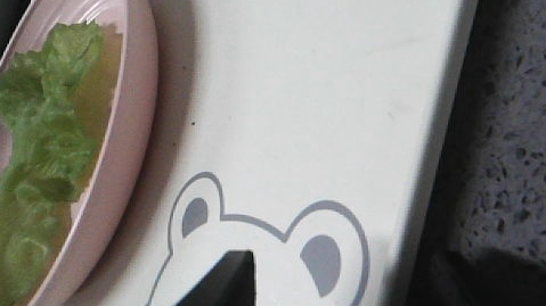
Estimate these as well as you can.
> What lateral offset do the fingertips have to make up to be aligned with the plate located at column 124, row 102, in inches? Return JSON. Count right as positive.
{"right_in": -3.3}
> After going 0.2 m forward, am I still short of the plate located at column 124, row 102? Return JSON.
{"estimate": false}
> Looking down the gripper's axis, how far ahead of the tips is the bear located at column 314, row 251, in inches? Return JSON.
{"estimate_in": 1.4}
